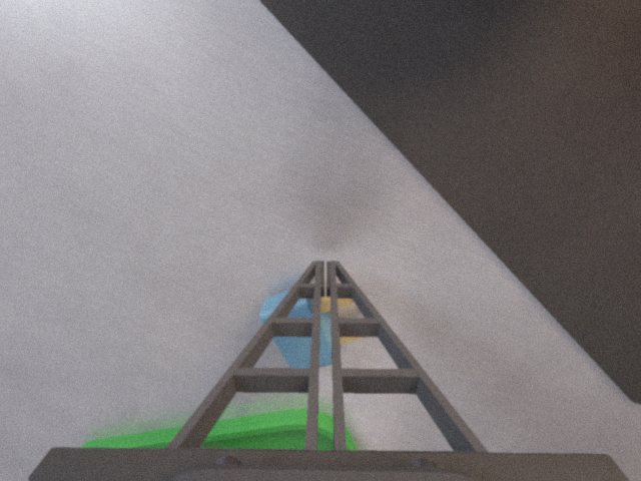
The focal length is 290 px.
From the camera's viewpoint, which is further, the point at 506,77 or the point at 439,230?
the point at 439,230

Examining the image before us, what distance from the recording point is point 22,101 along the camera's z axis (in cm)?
12.5

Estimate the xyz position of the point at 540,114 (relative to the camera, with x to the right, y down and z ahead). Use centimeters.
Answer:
(8.4, -4.8, 11.1)

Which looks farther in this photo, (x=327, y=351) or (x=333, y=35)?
(x=327, y=351)

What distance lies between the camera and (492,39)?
103 mm

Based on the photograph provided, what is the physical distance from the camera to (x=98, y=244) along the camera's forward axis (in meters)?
0.152

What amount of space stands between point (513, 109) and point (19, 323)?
288mm

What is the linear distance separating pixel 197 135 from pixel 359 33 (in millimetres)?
76

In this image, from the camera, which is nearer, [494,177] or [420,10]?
[420,10]

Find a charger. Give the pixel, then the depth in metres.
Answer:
(301,345), 0.147 metres

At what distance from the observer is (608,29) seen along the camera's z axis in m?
0.099

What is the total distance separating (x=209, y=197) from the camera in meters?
0.137

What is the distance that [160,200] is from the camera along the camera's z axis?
13.9 centimetres

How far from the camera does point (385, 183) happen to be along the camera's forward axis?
128mm

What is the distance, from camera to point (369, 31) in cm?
10.5

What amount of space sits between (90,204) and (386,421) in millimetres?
213

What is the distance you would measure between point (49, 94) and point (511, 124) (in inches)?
7.46

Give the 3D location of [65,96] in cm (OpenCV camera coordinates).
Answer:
(-10.7, -6.1, 12.3)
